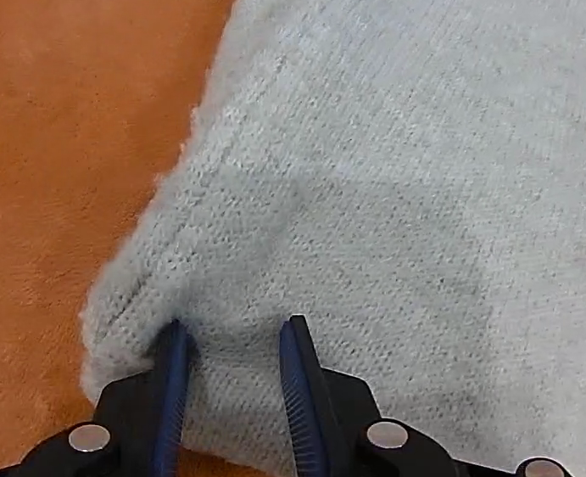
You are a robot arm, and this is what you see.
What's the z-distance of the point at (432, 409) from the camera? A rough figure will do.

approximately 123 mm

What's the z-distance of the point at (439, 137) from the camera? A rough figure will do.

approximately 145 mm

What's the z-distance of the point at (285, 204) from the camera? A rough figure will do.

approximately 125 mm

